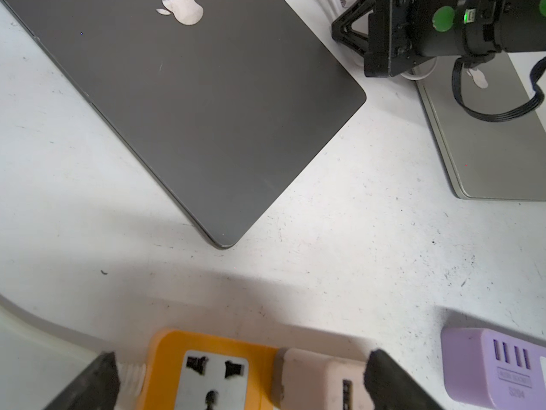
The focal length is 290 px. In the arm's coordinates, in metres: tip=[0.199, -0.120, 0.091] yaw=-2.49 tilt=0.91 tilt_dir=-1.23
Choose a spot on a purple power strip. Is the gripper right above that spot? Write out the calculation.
Purple power strip: pixel (502, 373)
Spot straight below the gripper: (198, 352)
Gap right in the picture ~ 0.217 m
Gap up in the picture ~ -0.019 m
Picture right, in the arm's axes = (cos(yaw), sin(yaw)) = (cos(-2.49), sin(-2.49)) = (-0.795, -0.606)
Picture up, in the arm's axes = (-sin(yaw), cos(yaw)) = (0.606, -0.795)
Move = gap right * picture right + gap up * picture up = 0.217 * (-0.795, -0.606) + (-0.019) * (0.606, -0.795) = (-0.184, -0.116) m
Target = tip + move = (0.199, -0.120) + (-0.184, -0.116) = (0.015, -0.236) m
Distance to move = sqrt((-0.184)**2 + (-0.116)**2) = 0.218 m
Lined up (within 0.02 m)? 0.218 >= 0.02, so no
